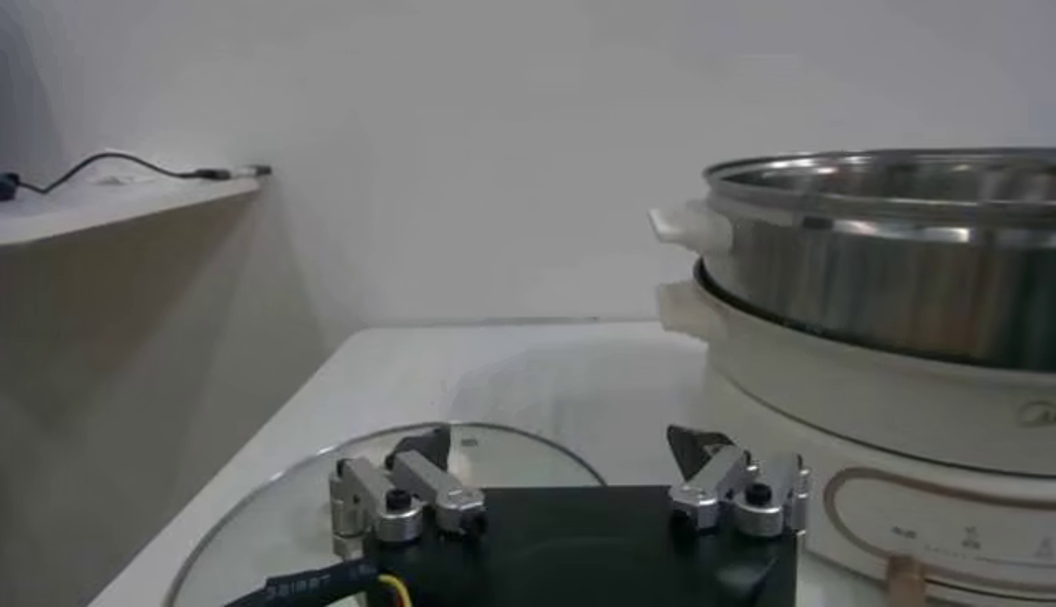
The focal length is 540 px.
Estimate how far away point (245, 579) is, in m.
0.34
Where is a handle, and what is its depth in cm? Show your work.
Position in the image: (690, 226)
Edge pixels: (652, 227), (731, 227)
Span in pixels = 731 - 652 = 79 px
Actual span ~ 4.9 cm
Distance = focal length * actual span / span in pixels = 540 * 4.9 / 79 = 33.5 cm
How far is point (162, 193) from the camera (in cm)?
54.5
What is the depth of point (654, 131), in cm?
64.0
